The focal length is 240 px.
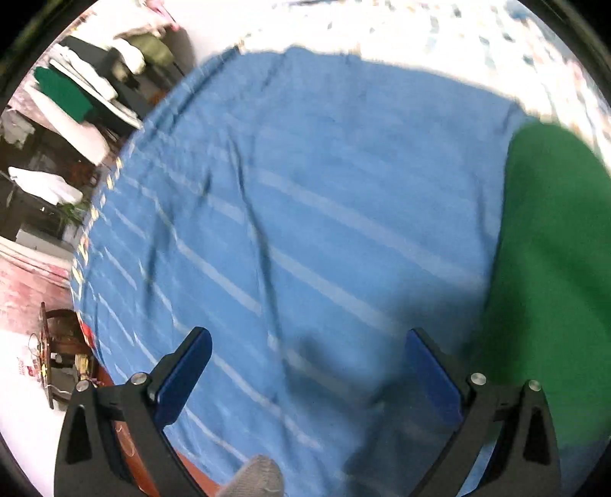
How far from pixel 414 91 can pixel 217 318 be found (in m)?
0.393

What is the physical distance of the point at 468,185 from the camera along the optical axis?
0.622 feet

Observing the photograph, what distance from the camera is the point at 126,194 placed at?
0.325 meters

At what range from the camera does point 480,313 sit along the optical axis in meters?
0.151

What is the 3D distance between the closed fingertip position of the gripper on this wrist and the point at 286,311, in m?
0.070

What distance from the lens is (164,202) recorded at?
0.281m

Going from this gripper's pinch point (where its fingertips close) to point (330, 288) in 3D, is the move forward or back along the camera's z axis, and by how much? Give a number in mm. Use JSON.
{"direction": "forward", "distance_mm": 65}

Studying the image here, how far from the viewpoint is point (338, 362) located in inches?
6.88

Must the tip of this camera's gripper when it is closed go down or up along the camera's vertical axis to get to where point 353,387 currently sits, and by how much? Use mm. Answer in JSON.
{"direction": "down", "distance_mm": 65}

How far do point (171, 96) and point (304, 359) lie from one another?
0.633 meters

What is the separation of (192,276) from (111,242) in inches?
9.22

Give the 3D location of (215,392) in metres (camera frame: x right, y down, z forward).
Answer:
(-0.093, 0.128, 0.189)

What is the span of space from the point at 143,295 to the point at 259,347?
0.189m

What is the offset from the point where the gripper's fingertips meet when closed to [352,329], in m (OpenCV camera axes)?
(0.035, 0.020, 0.050)

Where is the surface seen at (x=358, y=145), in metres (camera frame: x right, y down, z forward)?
(0.055, -0.131, 0.235)

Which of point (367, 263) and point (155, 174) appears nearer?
point (367, 263)

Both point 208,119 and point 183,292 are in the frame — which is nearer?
point 183,292

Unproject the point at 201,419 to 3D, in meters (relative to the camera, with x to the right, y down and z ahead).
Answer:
(-0.112, 0.162, 0.181)

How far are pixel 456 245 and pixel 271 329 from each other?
0.181 m

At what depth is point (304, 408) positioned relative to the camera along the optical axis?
0.548 feet

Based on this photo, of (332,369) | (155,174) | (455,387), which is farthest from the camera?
(155,174)

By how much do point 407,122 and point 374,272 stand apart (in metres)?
0.197

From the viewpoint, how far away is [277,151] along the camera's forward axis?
0.258 metres

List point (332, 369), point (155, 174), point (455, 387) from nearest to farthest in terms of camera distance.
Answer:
point (455, 387), point (332, 369), point (155, 174)

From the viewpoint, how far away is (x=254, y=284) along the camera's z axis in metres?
0.211

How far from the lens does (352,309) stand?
18.6 centimetres

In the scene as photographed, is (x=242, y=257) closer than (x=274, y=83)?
Yes
